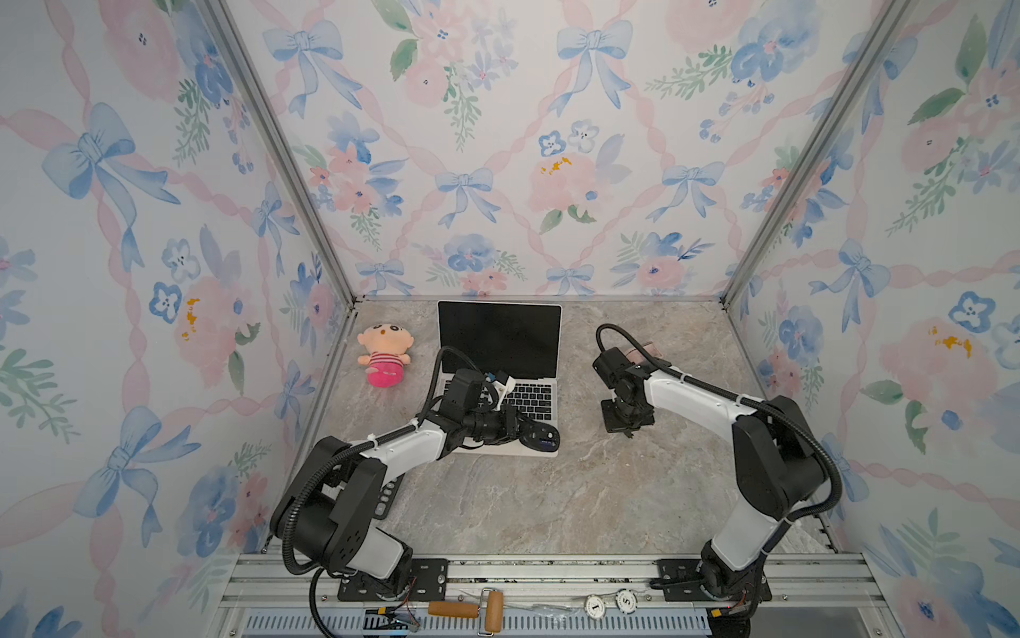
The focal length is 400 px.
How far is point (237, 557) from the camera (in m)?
0.781
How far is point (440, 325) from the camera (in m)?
0.983
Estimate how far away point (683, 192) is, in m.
0.997
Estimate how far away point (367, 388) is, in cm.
102.3
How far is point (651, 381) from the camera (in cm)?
64.8
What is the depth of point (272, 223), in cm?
88.7
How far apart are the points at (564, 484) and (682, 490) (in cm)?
25.7
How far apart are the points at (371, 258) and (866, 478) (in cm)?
126.8
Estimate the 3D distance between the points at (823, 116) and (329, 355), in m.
1.337
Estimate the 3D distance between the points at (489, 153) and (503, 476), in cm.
74.2
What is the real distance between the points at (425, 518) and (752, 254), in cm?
107.7
